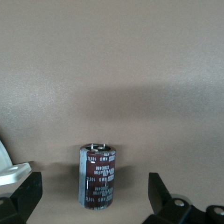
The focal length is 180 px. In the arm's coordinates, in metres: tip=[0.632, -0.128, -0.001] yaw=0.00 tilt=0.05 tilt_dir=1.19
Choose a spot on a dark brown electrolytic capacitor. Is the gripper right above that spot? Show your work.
Dark brown electrolytic capacitor: at (97, 177)
Where the gripper would land: (95, 182)
Gap right in the image ≈ 0.003 m
Gap up in the image ≈ 0.014 m
Image right, in the arm's axes = (cos(yaw), sin(yaw)) = (cos(0.00), sin(0.00)) = (1.000, 0.000)
Image up, in the arm's axes = (-sin(yaw), cos(yaw)) = (0.000, 1.000)
Move = gap right × image right + gap up × image up = 0.003 × (1.000, 0.000) + 0.014 × (0.000, 1.000) = (0.003, 0.014) m
New position = tip + move = (0.632, -0.128) + (0.003, 0.014) = (0.635, -0.114) m
Distance to move = √(0.003² + 0.014²) = 0.014 m
Lined up (within 0.02 m)? 0.014 < 0.02, so yes
